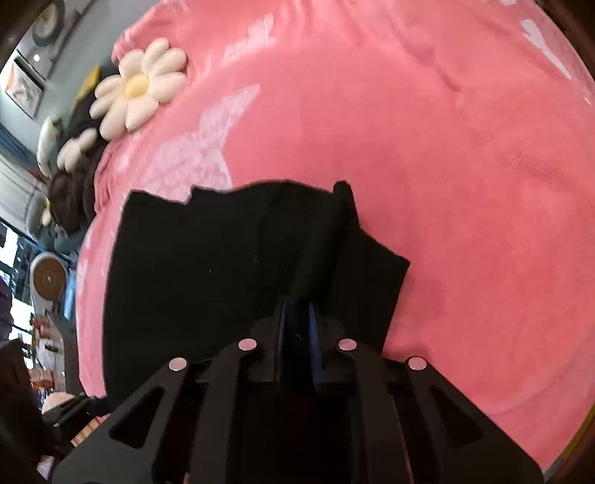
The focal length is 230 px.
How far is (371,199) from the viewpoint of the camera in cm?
16.4

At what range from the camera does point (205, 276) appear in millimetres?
155

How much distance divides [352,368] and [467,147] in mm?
209

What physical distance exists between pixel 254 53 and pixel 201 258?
592mm

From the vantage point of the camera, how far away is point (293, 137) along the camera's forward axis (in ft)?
0.694

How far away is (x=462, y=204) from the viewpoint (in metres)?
0.142

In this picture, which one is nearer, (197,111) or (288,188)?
(288,188)

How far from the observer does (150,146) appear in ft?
1.331

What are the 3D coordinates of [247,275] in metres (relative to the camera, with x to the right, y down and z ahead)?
(-0.034, 0.021, 0.147)

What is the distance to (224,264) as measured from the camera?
0.154 meters

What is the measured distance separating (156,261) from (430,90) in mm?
343

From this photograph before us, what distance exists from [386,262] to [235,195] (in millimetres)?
125

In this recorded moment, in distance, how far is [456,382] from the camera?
100 mm

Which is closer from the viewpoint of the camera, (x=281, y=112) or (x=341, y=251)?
(x=341, y=251)

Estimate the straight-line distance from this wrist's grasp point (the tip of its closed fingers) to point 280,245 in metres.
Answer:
0.041

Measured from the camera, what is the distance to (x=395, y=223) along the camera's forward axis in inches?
5.99

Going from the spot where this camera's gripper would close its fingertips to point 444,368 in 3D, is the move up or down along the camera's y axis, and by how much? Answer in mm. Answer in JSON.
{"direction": "down", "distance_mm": 43}

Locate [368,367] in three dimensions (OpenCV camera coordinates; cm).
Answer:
(2.3, 4.1, 6.6)

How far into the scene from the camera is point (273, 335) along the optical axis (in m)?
0.088

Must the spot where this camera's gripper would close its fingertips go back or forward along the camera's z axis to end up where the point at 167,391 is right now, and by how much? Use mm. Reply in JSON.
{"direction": "back", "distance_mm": 78}

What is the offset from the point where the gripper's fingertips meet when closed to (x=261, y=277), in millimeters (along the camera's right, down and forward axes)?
(-25, -14, 15)

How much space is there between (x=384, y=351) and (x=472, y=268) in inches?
3.23

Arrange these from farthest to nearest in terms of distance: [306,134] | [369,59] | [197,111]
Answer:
[197,111]
[369,59]
[306,134]

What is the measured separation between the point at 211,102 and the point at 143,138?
1.433 feet

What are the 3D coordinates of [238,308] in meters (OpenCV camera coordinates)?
(-0.039, 0.043, 0.142)

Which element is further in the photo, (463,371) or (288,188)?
(288,188)

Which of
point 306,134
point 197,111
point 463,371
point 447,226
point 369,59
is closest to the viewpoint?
point 463,371
